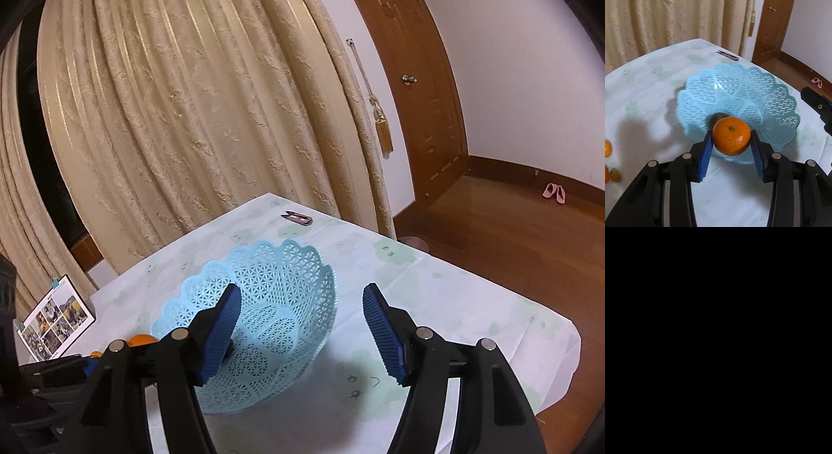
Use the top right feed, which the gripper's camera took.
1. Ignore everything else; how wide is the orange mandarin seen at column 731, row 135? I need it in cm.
3.7 cm
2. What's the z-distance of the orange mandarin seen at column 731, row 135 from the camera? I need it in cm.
10.1 cm
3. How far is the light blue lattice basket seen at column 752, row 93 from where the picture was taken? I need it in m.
0.274 m
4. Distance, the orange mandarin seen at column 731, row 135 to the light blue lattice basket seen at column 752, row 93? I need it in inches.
7.3 in
